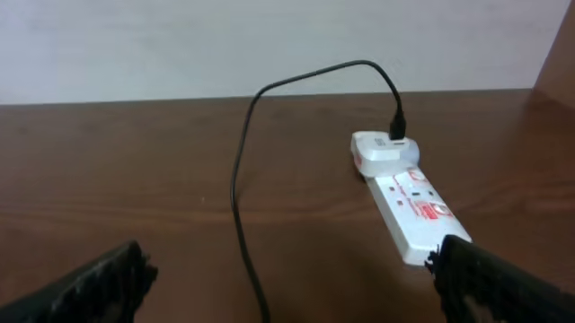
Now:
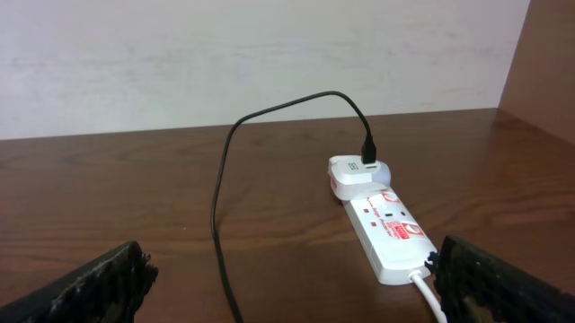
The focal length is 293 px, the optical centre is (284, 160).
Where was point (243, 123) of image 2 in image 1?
[264, 94]
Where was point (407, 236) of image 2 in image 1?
[435, 216]
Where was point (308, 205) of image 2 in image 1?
[330, 182]
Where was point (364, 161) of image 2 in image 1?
[391, 138]
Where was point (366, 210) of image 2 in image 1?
[391, 188]
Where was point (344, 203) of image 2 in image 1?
[368, 180]
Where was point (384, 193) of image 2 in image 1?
[411, 171]
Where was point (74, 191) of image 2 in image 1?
[92, 158]
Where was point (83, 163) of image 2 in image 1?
[100, 131]
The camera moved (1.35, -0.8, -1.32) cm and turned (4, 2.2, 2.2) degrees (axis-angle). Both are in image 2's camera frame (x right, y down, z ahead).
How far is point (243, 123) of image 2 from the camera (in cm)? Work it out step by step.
In image 1: (264, 94)
Lens distortion: small
Corrected for the turn = (264, 94) rotated by (-4, -2.2, -2.2) degrees = (251, 116)
Shift in x = 251 − 243 = 8 px, too small to triangulate
Estimated depth ≈ 61.4 cm
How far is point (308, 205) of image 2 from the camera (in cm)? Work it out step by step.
In image 1: (330, 182)
Lens distortion: small
Corrected for the turn = (330, 182) rotated by (-4, -2.2, -2.2) degrees = (320, 201)
Shift in x = 320 − 308 = 12 px
Pixels from centre = 320 − 284 = 36 px
Depth = (focal length × move right − pixels from centre × move ahead) / shift = (293 × 1.35 − 36 × (-1.32)) / 12 = (395.55 − (-47.52)) / 12 = 443.07 / 12 = 36.9 cm
